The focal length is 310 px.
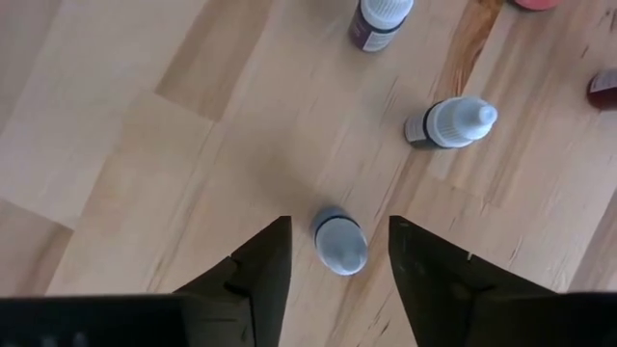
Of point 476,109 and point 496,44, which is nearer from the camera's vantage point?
point 476,109

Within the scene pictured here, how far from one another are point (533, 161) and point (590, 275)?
0.062m

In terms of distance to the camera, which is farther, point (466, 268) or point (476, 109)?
point (476, 109)

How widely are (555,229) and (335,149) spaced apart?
111 millimetres

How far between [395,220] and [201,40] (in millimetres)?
110

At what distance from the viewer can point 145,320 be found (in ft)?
0.115

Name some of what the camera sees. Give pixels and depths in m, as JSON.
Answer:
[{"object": "small blue food coloring bottle", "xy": [339, 240], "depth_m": 0.104}]

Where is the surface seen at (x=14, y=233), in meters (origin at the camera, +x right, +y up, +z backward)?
(-0.130, -0.026, -0.134)

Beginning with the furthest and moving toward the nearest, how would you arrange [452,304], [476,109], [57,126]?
[57,126]
[476,109]
[452,304]

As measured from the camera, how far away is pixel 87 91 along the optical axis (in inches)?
5.25

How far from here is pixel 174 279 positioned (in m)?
0.139

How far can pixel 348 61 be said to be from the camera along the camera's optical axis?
5.45 inches

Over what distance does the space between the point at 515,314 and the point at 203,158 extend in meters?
0.124

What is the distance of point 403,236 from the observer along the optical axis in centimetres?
8.8

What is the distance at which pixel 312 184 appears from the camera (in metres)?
0.140

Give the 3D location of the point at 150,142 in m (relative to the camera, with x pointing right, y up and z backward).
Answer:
(-0.072, 0.014, -0.136)

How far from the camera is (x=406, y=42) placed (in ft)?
0.457

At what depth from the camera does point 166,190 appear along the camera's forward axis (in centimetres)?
13.7
